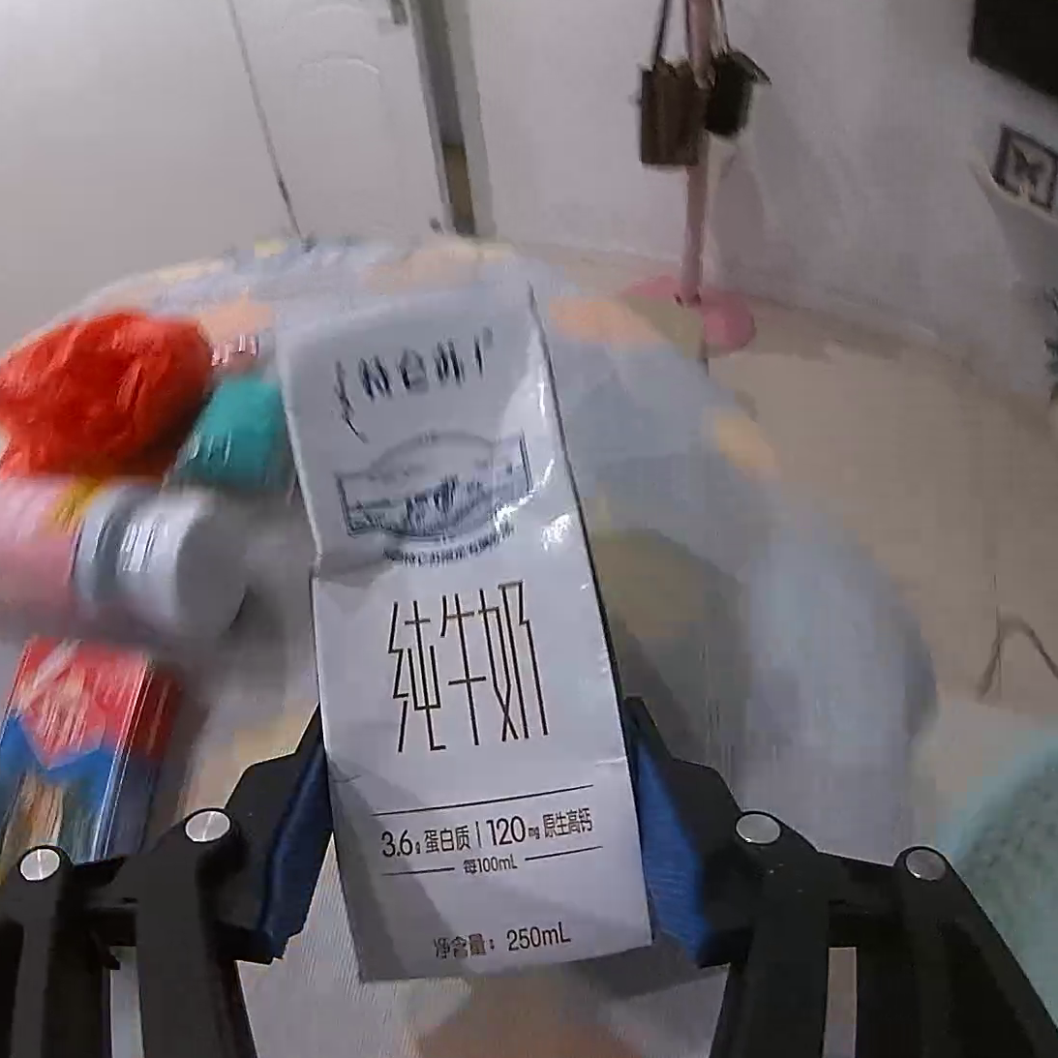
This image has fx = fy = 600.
Question: Tell me the width of the white milk carton in the real world. In metres, please. Format: JSON
Answer: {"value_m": 0.05}

